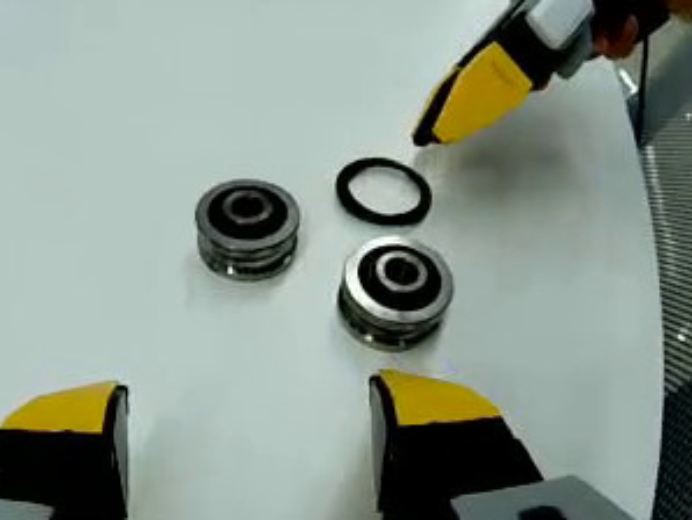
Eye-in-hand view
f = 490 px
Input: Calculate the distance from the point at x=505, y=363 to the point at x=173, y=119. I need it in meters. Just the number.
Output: 0.214
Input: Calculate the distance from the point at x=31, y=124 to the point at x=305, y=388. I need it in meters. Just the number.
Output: 0.221
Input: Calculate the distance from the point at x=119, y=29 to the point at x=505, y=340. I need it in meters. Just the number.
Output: 0.363
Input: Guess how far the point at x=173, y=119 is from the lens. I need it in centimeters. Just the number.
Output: 25.9
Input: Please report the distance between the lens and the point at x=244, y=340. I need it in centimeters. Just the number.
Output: 17.4
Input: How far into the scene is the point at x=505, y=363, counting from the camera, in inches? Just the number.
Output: 7.2
